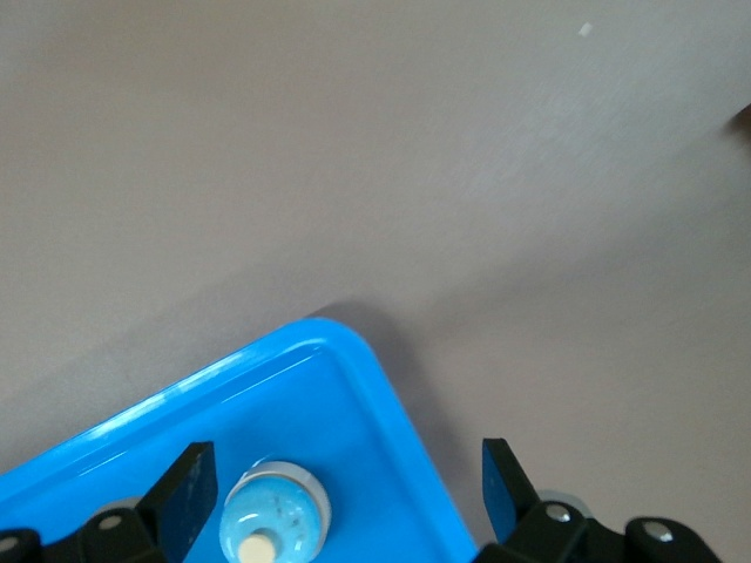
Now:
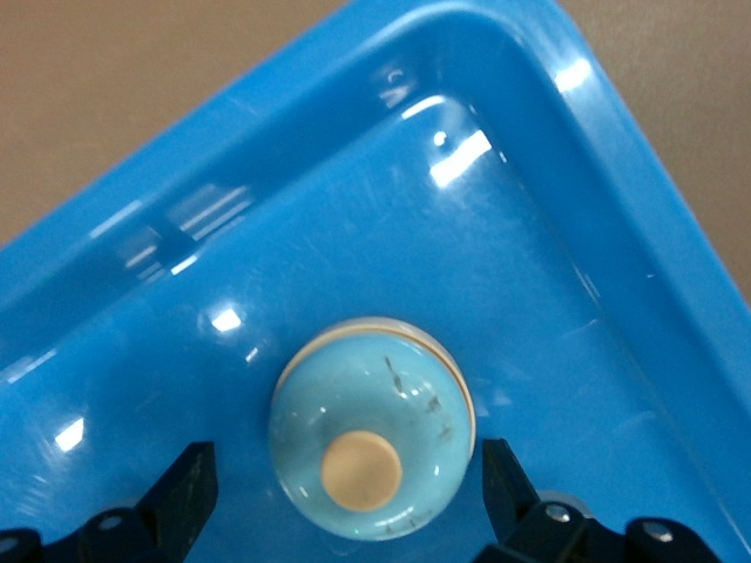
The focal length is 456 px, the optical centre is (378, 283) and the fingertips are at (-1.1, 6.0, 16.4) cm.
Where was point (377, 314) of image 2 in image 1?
[285, 460]
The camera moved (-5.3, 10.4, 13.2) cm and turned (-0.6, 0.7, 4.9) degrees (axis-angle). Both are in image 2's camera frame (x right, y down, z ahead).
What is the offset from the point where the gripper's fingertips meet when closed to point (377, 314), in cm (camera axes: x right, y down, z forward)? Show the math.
Match in image 1: (285, 460)
Lens distortion: small
Corrected for the turn = (285, 460) rotated by (0.6, -0.7, -4.9) degrees = (295, 462)
Parallax in y = 462 - 314 = 148 px
Pixels from centre = 462 - 283 = 179 px
Depth = (focal length * move down - pixels from centre * move ahead) / parallax = (456 * 10.4 - 179 * 13.2) / 148 = (4742.4 - 2362.8) / 148 = 2379.6 / 148 = 16.1 cm
Right of the camera = (x - centre x) * depth / focal length = (377 - 378) * 16.1 / 456 = 0.0 cm
Down from the camera = (y - centre y) * depth / focal length = (314 - 283) * 16.1 / 456 = 1.1 cm
Offset = (right, down, depth) - fingertips = (0.0, 1.1, 16.1) - (-1.1, 6.0, 16.4) = (1.1, -4.9, -0.3) cm
Between the fingers? no
